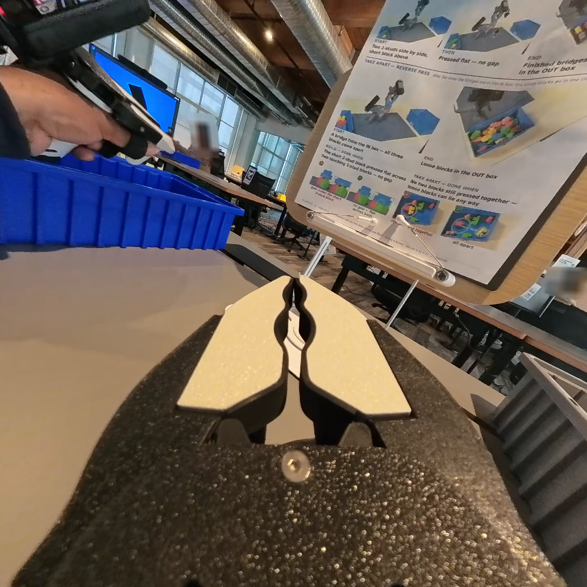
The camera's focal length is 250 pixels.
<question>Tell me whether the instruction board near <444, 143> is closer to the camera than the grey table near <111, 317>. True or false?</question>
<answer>false</answer>
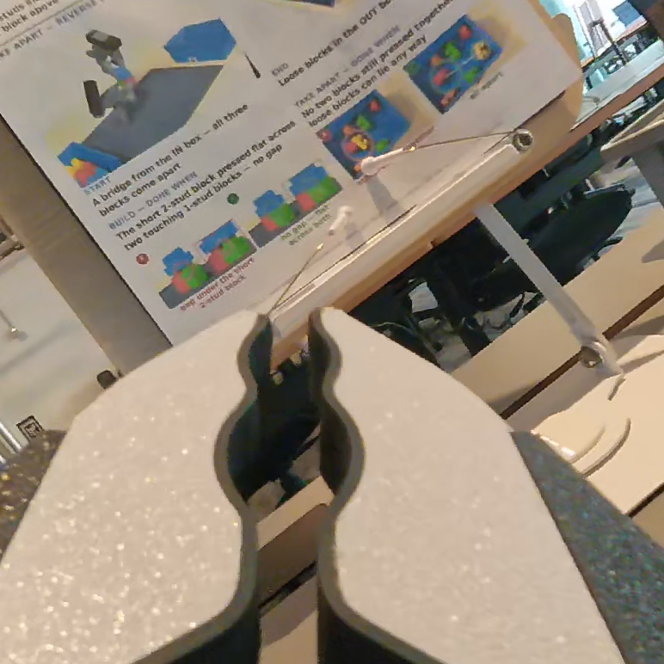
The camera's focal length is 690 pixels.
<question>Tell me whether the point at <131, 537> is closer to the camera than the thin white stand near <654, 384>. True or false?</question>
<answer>true</answer>
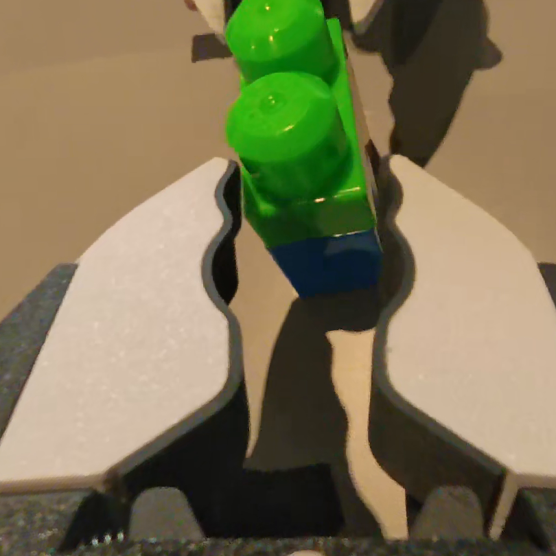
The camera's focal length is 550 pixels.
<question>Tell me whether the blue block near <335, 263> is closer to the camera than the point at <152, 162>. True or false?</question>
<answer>true</answer>
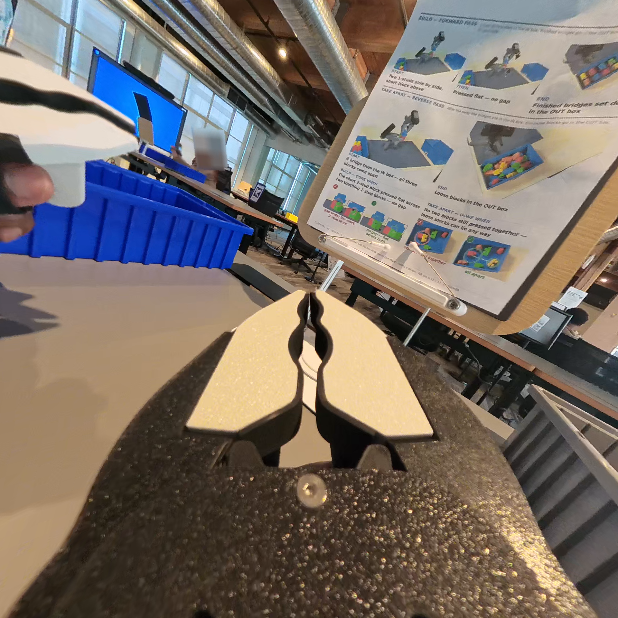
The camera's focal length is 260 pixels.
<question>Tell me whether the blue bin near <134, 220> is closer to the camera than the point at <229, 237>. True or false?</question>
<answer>true</answer>
